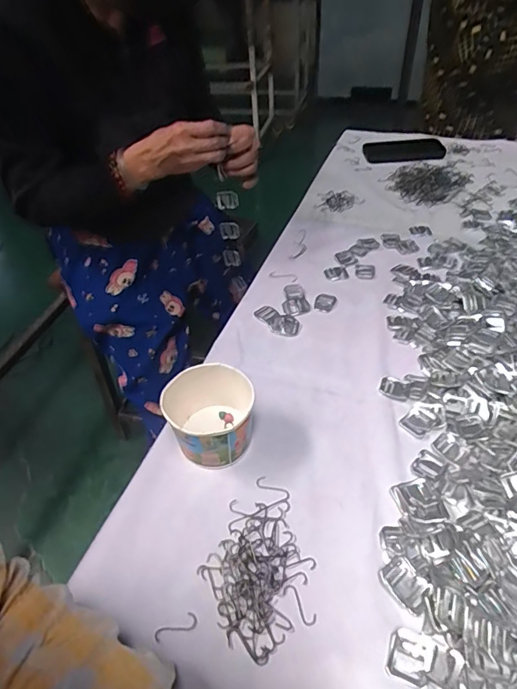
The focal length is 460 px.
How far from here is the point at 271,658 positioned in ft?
1.183

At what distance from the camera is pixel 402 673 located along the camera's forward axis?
34.7 centimetres

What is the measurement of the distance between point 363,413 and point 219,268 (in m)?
0.534

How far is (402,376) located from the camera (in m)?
0.559

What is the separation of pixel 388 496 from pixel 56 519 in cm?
118.2

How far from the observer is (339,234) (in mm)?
792

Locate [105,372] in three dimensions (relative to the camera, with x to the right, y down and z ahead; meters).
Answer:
(-0.474, 0.085, 1.412)

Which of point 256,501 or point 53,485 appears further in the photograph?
point 53,485

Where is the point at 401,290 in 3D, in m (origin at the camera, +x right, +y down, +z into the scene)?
(0.212, -0.079, 0.674)

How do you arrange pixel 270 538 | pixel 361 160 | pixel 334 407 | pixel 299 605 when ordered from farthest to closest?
pixel 361 160 → pixel 334 407 → pixel 270 538 → pixel 299 605

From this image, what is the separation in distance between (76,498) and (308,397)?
42.13 inches

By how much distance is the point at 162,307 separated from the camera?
2.940 feet

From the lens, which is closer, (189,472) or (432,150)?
(189,472)

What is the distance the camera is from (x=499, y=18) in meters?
0.927

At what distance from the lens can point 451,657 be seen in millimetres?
352

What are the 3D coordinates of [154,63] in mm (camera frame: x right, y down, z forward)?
(-181, -489, 794)

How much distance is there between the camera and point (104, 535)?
0.434m

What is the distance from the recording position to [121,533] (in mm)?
435

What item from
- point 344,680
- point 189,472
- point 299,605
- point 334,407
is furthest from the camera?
point 334,407

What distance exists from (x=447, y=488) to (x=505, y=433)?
0.290ft

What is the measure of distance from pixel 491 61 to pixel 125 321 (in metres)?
0.931

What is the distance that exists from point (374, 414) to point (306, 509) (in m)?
0.143

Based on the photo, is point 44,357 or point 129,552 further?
point 44,357
